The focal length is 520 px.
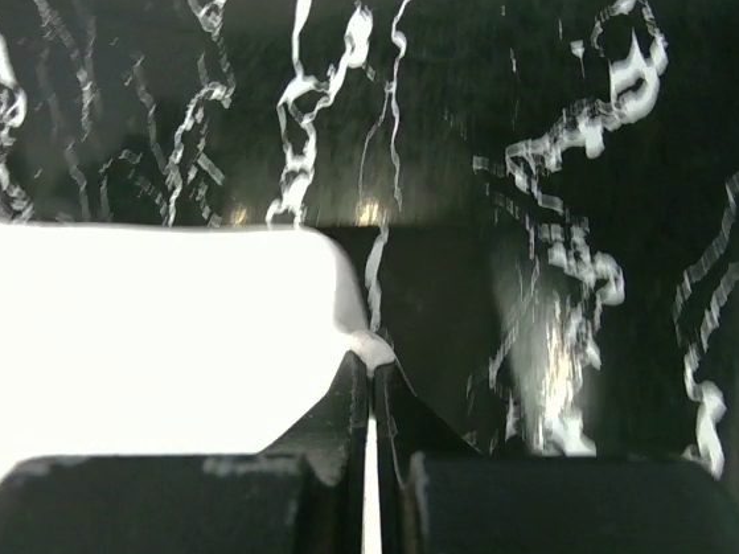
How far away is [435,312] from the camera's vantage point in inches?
9.07

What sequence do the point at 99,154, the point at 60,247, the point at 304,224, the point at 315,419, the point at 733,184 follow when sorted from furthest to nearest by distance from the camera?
the point at 60,247 → the point at 99,154 → the point at 304,224 → the point at 733,184 → the point at 315,419

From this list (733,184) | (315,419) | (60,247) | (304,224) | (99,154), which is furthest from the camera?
(60,247)

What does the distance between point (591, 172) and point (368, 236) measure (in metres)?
0.10

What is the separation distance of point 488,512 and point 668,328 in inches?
7.66

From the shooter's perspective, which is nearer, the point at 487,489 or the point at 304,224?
the point at 487,489

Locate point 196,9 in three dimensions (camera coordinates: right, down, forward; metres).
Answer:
(-0.078, -0.120, 0.237)

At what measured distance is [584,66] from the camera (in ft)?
0.60

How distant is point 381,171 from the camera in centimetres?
22.3

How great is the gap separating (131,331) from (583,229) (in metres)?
0.25

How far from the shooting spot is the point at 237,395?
0.924ft

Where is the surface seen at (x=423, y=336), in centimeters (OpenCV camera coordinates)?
(2.5, 2.7, 23.6)

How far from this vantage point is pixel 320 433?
8.7 cm

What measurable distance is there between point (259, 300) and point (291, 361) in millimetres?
35

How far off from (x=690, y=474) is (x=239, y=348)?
0.26 meters

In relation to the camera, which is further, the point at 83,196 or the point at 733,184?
the point at 83,196

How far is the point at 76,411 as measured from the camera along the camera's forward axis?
326 millimetres

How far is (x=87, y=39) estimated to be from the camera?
266 mm

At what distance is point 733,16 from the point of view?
6.41 inches

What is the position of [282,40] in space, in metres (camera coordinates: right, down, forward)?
(-0.037, -0.101, 0.225)

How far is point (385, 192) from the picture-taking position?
22.5 cm

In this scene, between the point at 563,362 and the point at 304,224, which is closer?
the point at 563,362

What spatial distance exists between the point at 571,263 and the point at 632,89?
0.07 meters
